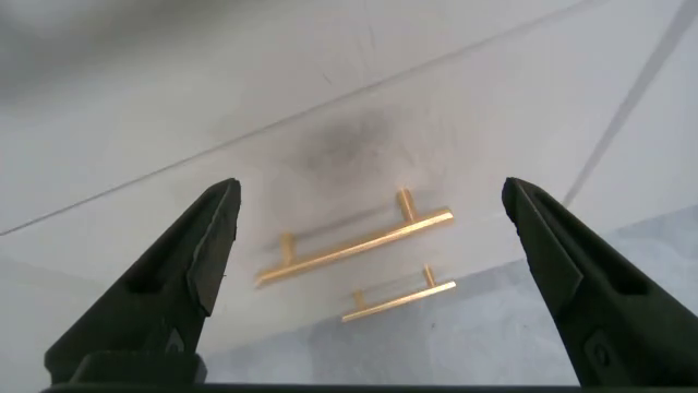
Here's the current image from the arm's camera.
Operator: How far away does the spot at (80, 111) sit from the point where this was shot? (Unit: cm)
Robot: 13.7 centimeters.
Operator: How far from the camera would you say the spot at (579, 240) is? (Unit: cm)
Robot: 9.2 centimeters.
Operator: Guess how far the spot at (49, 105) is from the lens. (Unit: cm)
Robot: 13.1 centimeters.
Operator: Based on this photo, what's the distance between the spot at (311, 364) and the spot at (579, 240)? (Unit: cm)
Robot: 67.5 centimeters.
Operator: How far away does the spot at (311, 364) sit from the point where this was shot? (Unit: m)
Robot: 0.677 meters.
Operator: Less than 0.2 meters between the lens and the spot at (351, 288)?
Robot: Nope.
